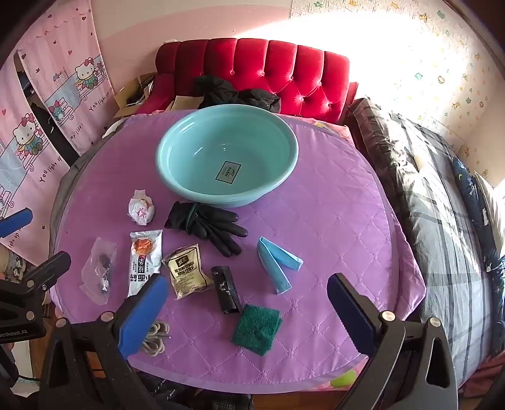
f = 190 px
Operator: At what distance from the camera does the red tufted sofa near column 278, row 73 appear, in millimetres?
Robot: 902 millimetres
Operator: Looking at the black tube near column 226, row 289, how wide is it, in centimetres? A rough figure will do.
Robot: 3 centimetres
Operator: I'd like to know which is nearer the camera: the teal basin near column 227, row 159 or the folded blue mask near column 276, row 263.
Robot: The folded blue mask
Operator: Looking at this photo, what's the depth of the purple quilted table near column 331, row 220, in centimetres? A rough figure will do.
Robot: 37 centimetres
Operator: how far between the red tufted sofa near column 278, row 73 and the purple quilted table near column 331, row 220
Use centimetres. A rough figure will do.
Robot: 102 centimetres
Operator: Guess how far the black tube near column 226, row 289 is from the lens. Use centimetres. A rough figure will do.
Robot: 29 centimetres
